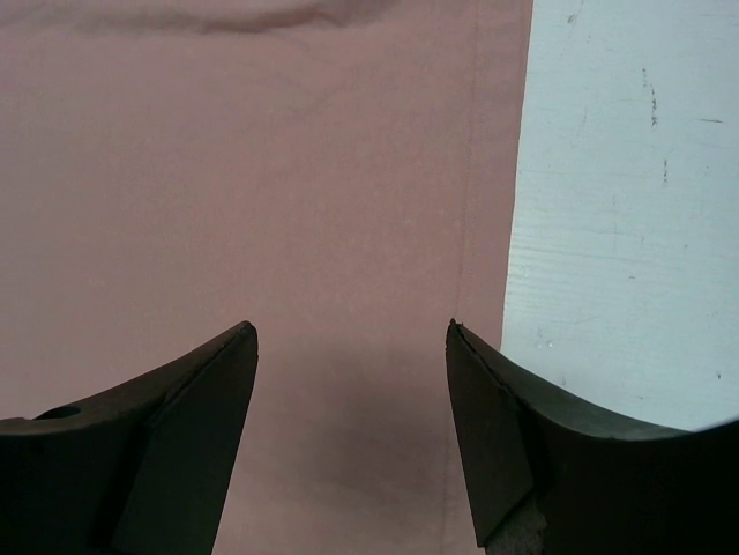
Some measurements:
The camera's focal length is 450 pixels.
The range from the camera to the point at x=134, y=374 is 250 mm.
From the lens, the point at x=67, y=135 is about 261 mm away.
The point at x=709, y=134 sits 247 mm from the camera.
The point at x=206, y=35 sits 262 mm from the camera.
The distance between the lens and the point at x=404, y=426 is 243 mm.
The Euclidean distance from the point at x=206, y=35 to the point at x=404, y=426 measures 250 mm.
